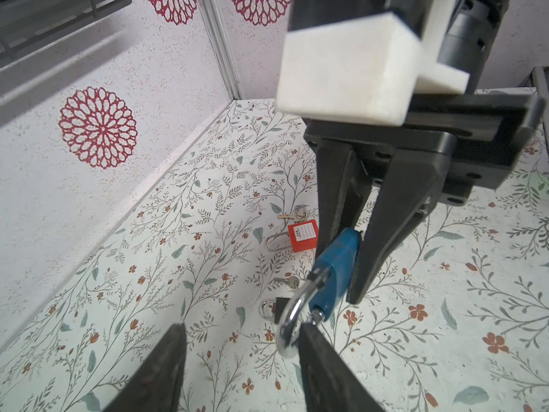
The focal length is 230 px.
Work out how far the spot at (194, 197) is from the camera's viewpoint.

The spot at (194, 197) sits about 52 cm away.

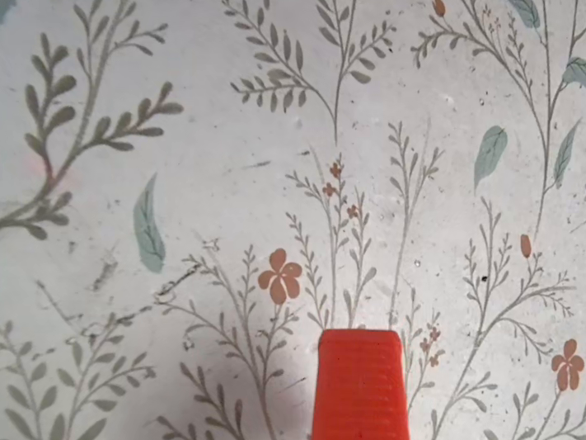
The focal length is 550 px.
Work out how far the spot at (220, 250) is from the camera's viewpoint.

The spot at (220, 250) sits about 16 cm away.

